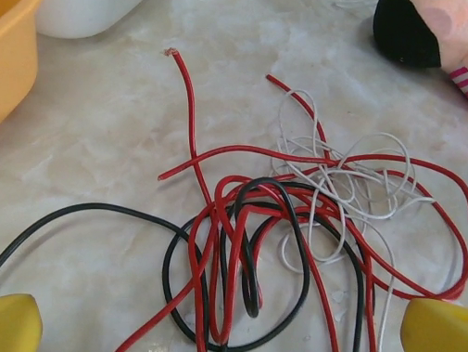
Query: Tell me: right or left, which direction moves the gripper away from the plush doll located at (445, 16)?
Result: Left
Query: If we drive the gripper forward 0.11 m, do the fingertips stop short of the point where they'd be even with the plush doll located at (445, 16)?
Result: Yes
